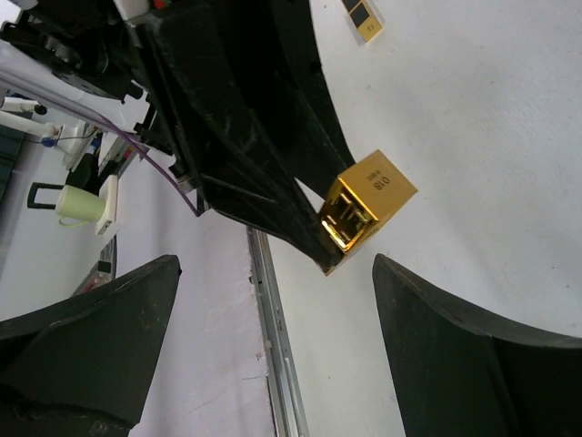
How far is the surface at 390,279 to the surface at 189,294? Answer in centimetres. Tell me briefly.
Just about 49.3 cm.
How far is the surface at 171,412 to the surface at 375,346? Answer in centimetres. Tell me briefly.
Just about 36.3 cm.
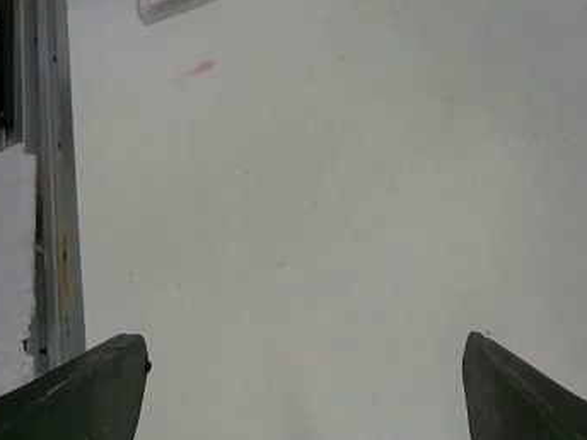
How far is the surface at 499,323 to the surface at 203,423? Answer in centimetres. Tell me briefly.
Just about 16.7 cm.
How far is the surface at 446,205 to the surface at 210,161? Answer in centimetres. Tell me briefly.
Just about 16.0 cm.
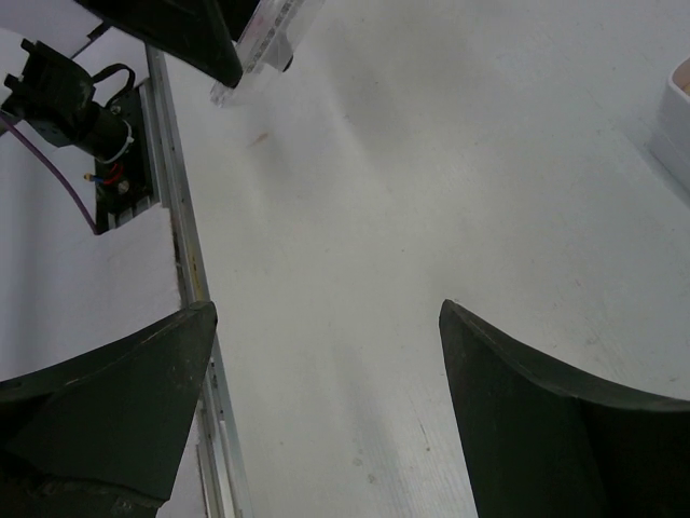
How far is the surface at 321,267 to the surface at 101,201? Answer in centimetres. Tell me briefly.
Just about 36.2 cm.
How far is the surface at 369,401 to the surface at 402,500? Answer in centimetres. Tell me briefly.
Just about 7.1 cm.
